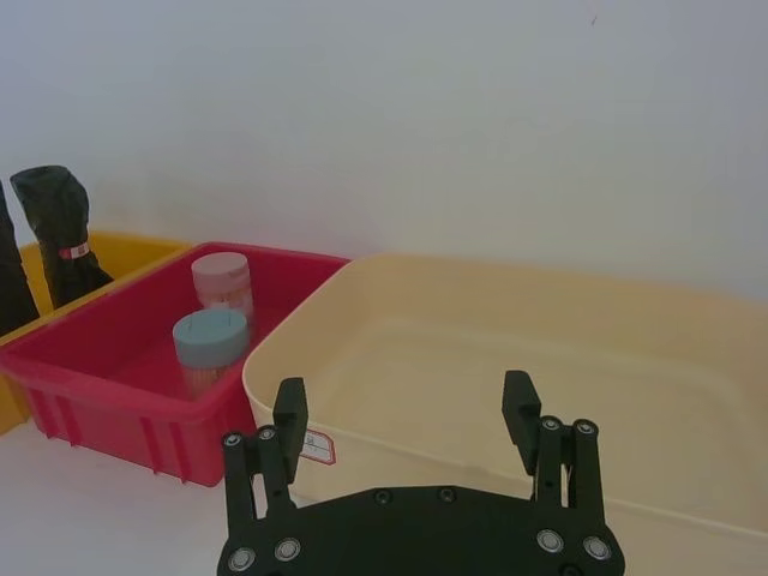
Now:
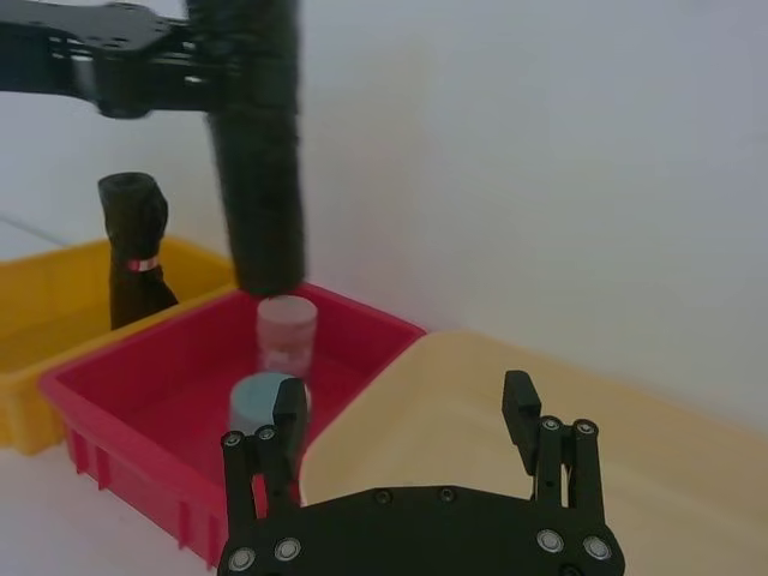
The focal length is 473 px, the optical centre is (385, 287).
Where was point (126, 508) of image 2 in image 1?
[102, 454]
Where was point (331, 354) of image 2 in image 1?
[273, 303]
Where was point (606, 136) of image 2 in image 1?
[459, 46]
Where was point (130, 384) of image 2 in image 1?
[84, 355]
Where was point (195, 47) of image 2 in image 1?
moved
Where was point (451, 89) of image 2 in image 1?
[322, 32]
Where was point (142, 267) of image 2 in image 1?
[73, 253]
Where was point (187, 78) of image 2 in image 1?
moved
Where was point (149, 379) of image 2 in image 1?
[102, 349]
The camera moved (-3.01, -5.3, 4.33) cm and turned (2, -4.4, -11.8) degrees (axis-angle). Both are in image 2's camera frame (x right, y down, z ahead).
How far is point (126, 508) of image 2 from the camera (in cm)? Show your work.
Match in image 1: (102, 454)
Lens distortion: small
Without the rotation = (102, 454) rotated by (-2, 4.4, 11.8) degrees = (118, 409)
Parallax in y = 409 - 508 = -99 px
Pixels from centre = 409 - 287 = 122 px
Depth = (focal length × move down - pixels from centre × move ahead) / parallax = (473 × (-5.3) - 122 × 4.33) / (-99) = (-2506.9 - 528.26) / (-99) = -3035.16 / (-99) = 30.7 cm
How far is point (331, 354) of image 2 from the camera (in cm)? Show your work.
Match in image 1: (273, 303)
Lens distortion: small
Without the rotation = (273, 303) rotated by (-2, 4.4, 11.8) degrees = (308, 300)
Parallax in y = 300 - 354 = -54 px
Pixels from centre = 300 - 287 = 13 px
Depth = (focal length × move down - pixels from centre × move ahead) / parallax = (473 × (-5.3) - 13 × 4.33) / (-54) = (-2506.9 - 56.29) / (-54) = -2563.19 / (-54) = 47.5 cm
